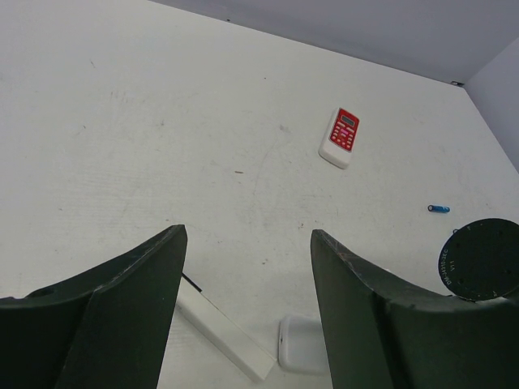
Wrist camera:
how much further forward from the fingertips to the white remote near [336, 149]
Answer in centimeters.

30.7 centimeters.

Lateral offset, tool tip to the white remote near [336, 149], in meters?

Right by 0.127 meters.

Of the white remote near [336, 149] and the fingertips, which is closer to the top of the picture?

The white remote near [336, 149].

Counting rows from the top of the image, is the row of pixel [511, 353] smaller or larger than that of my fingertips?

Larger.

